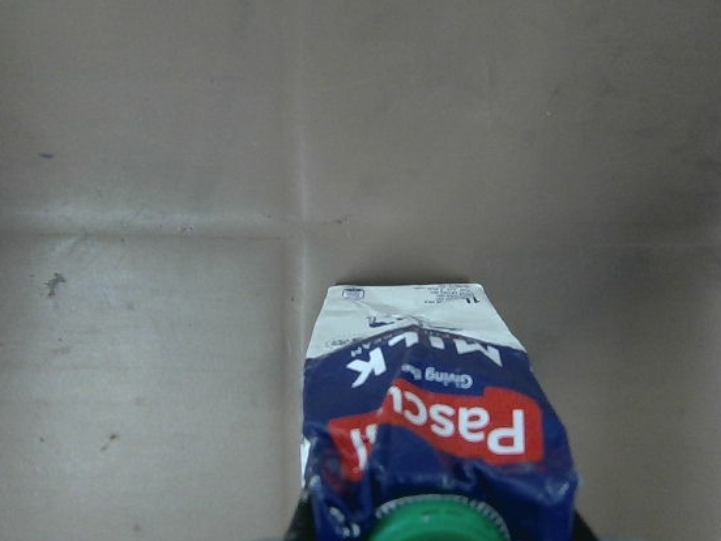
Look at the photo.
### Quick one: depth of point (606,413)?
12.1 inches

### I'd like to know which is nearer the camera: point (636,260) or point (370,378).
point (370,378)

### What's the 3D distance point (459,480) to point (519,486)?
0.5 inches

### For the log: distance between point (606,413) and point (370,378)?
7.8 inches

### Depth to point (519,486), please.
4.9 inches

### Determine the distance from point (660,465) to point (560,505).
9.0 inches

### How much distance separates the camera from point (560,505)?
4.8 inches

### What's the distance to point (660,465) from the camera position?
12.2 inches

